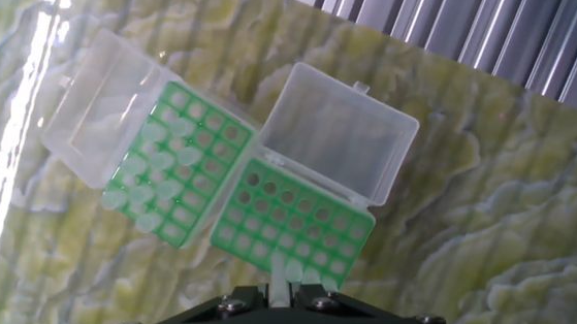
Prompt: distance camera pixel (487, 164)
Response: 52.0 centimetres

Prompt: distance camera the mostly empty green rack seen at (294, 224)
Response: 40.0 centimetres

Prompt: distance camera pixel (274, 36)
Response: 51.1 centimetres

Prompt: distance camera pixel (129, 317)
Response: 56.0 centimetres

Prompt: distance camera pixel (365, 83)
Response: 51.3 centimetres

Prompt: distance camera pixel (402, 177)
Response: 52.6 centimetres

